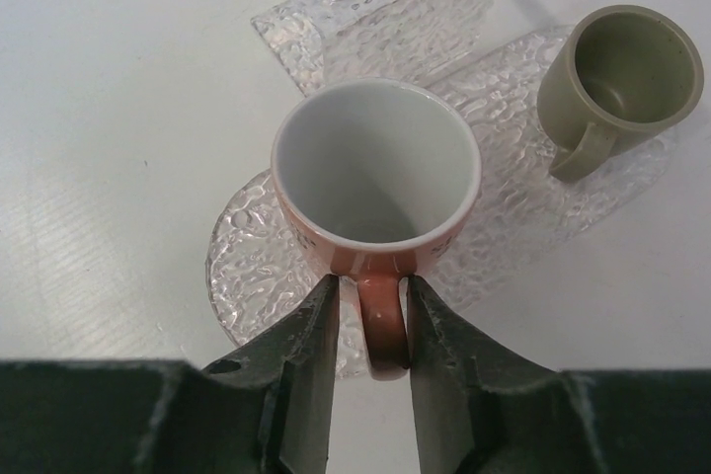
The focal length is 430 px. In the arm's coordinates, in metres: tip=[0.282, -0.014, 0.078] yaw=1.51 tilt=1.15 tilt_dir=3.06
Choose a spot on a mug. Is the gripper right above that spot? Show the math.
Mug: pixel (623, 79)
Going straight down, the gripper lands at: (374, 285)
Error right in the picture ≈ 0.138 m
Error up in the picture ≈ 0.121 m
Picture right, in the arm's axes = (cos(yaw), sin(yaw)) = (cos(1.51), sin(1.51)) = (0.061, 0.998)
Picture up, in the arm's axes = (-sin(yaw), cos(yaw)) = (-0.998, 0.061)
Move = error right × picture right + error up × picture up = 0.138 × (0.061, 0.998) + 0.121 × (-0.998, 0.061) = (-0.112, 0.145) m
Goal = tip + move = (0.282, -0.014) + (-0.112, 0.145) = (0.170, 0.131) m
Distance to move = √((-0.112)² + 0.145²) = 0.183 m
Lined up (within 0.02 m)? 0.183 ≥ 0.02, so no
